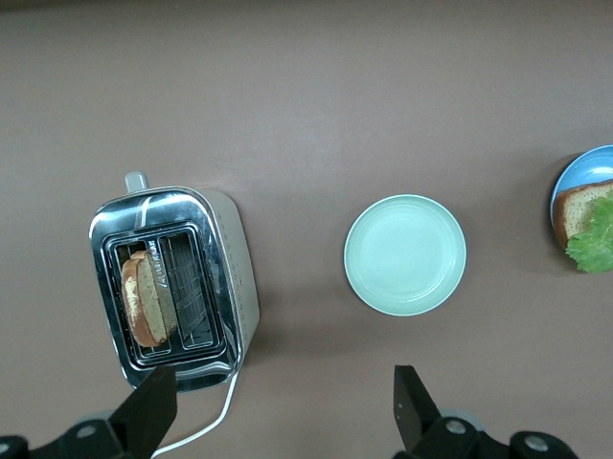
Where's the toaster at pixel (190,231) relative to you, gripper frame, all three ways?
[1] 12.9 centimetres right, 4.1 centimetres down and 27.0 centimetres forward
[2] 12.9 centimetres left, 4.1 centimetres down and 27.0 centimetres forward
[3] 12.9 centimetres left, 4.1 centimetres up and 27.0 centimetres forward
[4] 12.9 centimetres right, 4.1 centimetres up and 27.0 centimetres forward
Answer:
3
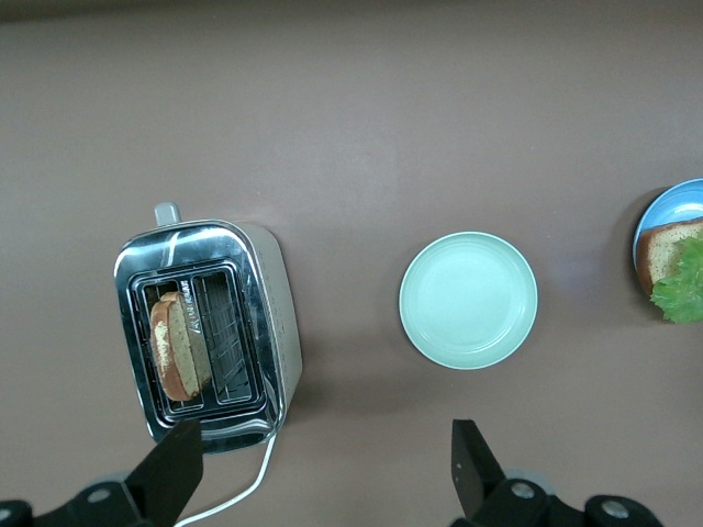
Where's the toaster at pixel (225,266) relative to you, gripper frame, all three ways?
[1] 12.3 centimetres left, 4.0 centimetres down and 27.7 centimetres forward
[2] 12.3 centimetres right, 4.0 centimetres up and 27.7 centimetres forward
[3] 12.3 centimetres right, 4.0 centimetres down and 27.7 centimetres forward
[4] 12.3 centimetres left, 4.0 centimetres up and 27.7 centimetres forward
Answer:
4
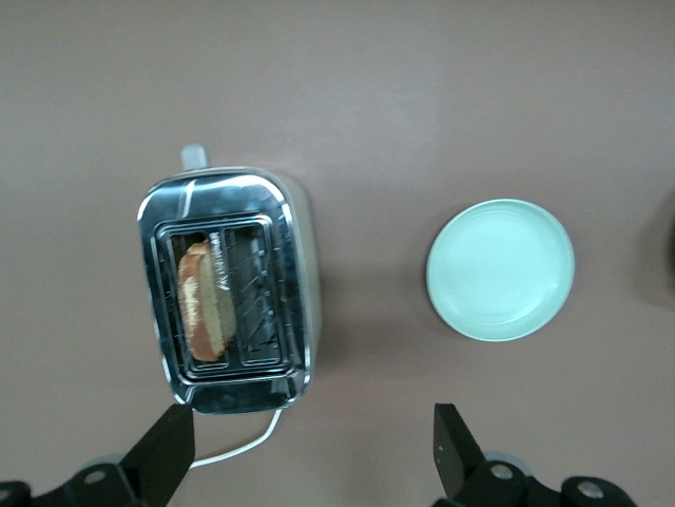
Where's the toaster at pixel (249,211) relative to you, gripper frame, all three ways?
[1] 7.5 centimetres left, 8.6 centimetres down and 22.5 centimetres forward
[2] 7.5 centimetres right, 8.6 centimetres up and 22.5 centimetres forward
[3] 7.5 centimetres left, 8.6 centimetres up and 22.5 centimetres forward
[4] 7.5 centimetres right, 8.6 centimetres down and 22.5 centimetres forward
Answer:
3
